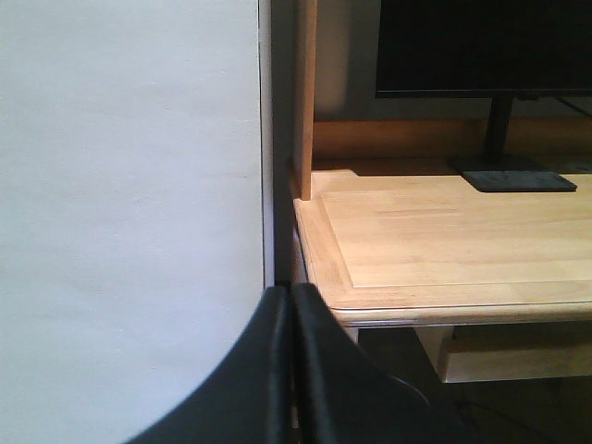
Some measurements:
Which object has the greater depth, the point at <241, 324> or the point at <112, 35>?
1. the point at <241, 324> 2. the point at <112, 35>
1
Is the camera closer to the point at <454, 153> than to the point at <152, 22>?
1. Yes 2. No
2
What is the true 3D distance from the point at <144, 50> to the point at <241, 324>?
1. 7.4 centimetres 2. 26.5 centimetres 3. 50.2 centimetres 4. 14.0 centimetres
3
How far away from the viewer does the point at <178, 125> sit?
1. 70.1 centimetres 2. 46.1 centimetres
1
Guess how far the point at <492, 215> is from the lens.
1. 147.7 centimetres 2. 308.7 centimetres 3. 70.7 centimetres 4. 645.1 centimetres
3
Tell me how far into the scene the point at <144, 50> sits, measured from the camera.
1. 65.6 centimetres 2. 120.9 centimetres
1
